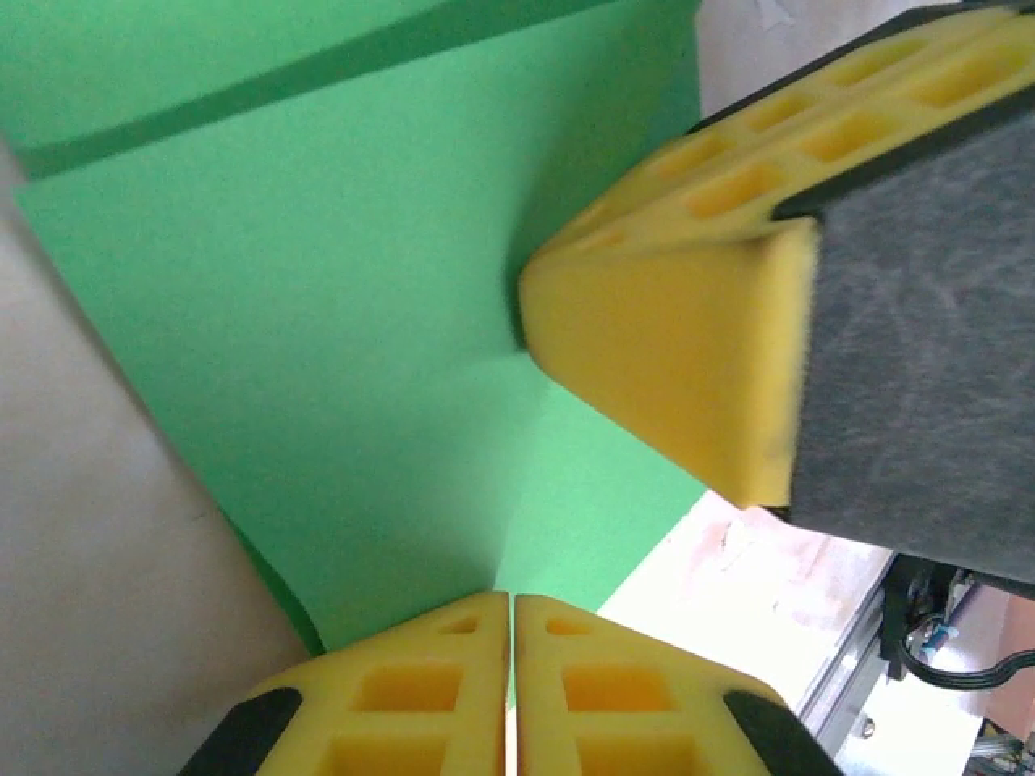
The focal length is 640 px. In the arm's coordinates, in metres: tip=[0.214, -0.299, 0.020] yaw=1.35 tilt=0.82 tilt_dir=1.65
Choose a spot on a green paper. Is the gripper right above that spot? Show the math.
Green paper: pixel (293, 270)
Spot straight below the gripper: (485, 610)
Offset right in the picture ≈ -0.028 m
Offset up in the picture ≈ 0.052 m
Picture right, in the arm's axes = (cos(yaw), sin(yaw)) = (cos(1.35), sin(1.35)) = (0.219, 0.976)
Picture up, in the arm's axes = (-sin(yaw), cos(yaw)) = (-0.976, 0.219)
Move = offset right * picture right + offset up * picture up = -0.028 * (0.219, 0.976) + 0.052 * (-0.976, 0.219) = (-0.057, -0.016) m
Target = tip + move = (0.214, -0.299) + (-0.057, -0.016) = (0.157, -0.315) m
Length of the move = sqrt((-0.057)^2 + (-0.016)^2) = 0.059 m
Lined up (within 0.02 m)? 0.059 >= 0.02, so no
